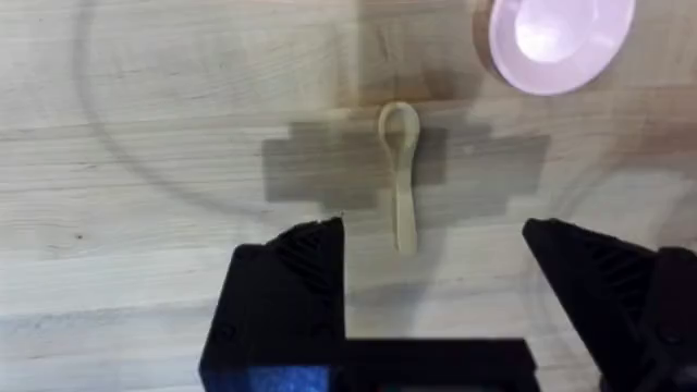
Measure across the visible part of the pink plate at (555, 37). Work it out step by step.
Physical size ≈ 7.4 cm
Edges: (491, 47), (619, 47)
Size in the image = 619 − 491 = 128 px
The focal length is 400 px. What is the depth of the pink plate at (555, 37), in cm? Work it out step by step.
Distance from the camera = focal length × physical size ÷ size in the image = 400 × 7.4 ÷ 128 = 23.1 cm
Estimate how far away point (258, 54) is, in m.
0.22
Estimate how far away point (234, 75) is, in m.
0.23
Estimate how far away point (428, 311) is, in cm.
31.8
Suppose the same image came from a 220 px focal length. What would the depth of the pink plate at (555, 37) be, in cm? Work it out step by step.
Distance from the camera = focal length × physical size ÷ size in the image = 220 × 7.4 ÷ 128 = 12.7 cm
